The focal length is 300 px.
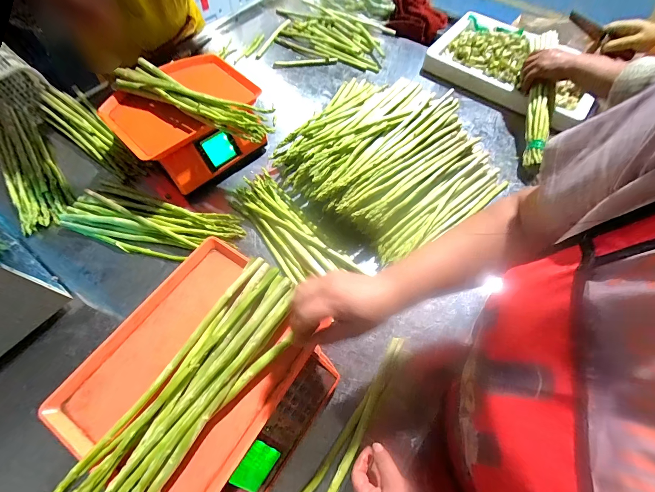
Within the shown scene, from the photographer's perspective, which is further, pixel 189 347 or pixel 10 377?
pixel 10 377

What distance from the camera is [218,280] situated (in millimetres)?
452

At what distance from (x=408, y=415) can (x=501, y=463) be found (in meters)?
0.438

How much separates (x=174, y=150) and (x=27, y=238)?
13.98 inches

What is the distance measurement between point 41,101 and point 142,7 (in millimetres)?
337

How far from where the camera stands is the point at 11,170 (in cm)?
65.1

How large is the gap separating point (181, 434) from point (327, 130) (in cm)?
60.9

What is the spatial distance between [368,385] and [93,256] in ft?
1.886

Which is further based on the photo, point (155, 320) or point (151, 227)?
point (151, 227)

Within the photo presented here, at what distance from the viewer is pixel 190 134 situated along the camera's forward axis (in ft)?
1.921

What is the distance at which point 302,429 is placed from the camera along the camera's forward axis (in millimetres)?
436

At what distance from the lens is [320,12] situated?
1040 mm

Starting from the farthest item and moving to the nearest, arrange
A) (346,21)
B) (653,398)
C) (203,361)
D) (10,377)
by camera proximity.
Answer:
1. (346,21)
2. (10,377)
3. (203,361)
4. (653,398)

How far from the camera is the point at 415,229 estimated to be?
0.614m

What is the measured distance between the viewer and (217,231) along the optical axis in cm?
60.8

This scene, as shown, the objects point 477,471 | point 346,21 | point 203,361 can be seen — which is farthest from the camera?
point 346,21

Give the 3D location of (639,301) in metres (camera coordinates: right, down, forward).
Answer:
(0.186, 0.033, 0.179)

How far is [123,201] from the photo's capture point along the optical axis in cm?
63.5

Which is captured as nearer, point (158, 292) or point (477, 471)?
point (477, 471)

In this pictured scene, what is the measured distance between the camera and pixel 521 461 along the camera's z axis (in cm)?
19.9

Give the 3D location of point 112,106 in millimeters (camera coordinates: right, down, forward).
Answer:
(-440, -285, 615)

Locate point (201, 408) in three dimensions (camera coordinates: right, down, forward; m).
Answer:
(-0.142, 0.182, 0.338)

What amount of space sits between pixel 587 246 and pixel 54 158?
100.1 cm
